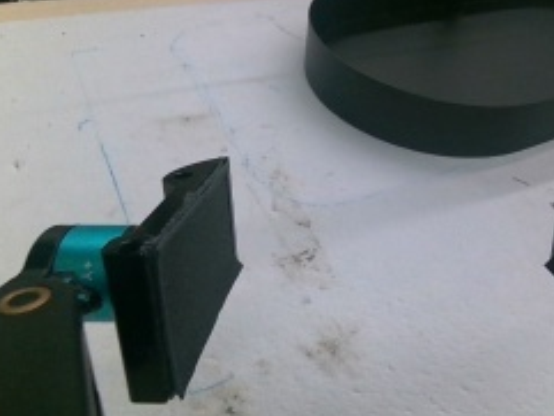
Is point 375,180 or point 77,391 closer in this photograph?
point 77,391

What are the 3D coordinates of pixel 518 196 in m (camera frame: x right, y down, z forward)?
(0.110, -0.005, 0.214)

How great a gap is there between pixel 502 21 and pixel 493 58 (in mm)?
61

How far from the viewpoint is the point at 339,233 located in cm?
19.8

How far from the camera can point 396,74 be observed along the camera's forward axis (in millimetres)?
283

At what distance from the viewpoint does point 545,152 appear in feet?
0.78

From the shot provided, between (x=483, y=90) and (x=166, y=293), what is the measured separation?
0.25 metres

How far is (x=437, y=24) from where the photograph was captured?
0.33 meters

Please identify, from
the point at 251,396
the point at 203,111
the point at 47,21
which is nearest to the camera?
the point at 251,396

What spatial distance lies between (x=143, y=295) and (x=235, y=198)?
0.14m

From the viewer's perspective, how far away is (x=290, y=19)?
13.03 inches

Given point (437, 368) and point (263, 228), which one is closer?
point (437, 368)

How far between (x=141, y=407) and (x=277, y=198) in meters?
0.09

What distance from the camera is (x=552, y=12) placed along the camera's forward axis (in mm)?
358

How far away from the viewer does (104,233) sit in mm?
84

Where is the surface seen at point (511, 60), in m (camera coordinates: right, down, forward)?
(0.152, -0.096, 0.302)

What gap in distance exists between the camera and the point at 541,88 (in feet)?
0.92

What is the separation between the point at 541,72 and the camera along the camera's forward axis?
294 millimetres

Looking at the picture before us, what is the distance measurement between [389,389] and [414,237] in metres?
0.07

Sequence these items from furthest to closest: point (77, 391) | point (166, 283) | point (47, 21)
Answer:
point (47, 21), point (166, 283), point (77, 391)

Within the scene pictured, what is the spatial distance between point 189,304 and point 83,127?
182 mm

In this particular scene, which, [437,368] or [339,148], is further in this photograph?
[339,148]

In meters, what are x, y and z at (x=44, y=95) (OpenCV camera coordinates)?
(-0.112, -0.056, 0.261)
